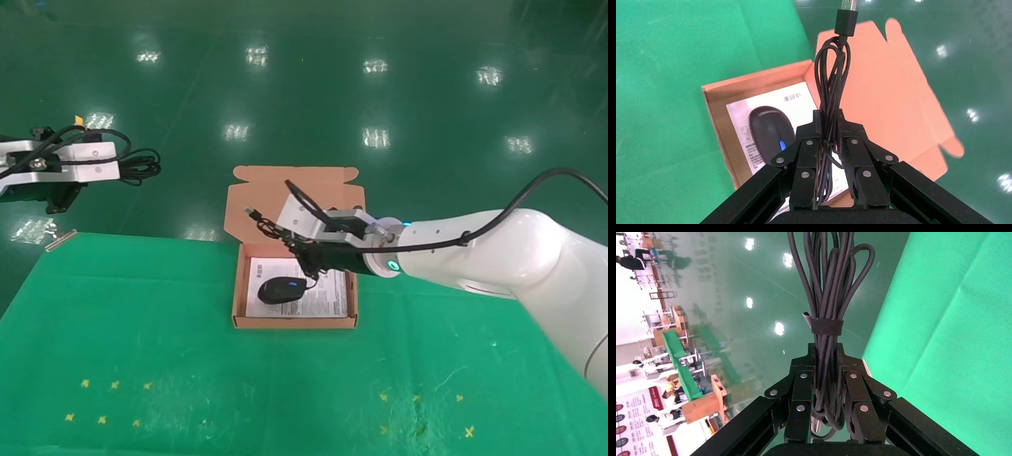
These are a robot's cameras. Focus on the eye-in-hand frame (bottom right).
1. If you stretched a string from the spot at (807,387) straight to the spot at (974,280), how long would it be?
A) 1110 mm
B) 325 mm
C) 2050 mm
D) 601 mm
B)
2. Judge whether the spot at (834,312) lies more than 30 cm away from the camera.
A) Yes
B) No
B)
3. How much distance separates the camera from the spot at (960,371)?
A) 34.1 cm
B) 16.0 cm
A)
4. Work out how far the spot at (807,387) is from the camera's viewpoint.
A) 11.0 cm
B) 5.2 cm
A)
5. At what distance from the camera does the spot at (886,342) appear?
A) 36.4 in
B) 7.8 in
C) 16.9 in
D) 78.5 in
C)
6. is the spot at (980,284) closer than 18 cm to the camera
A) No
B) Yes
A)
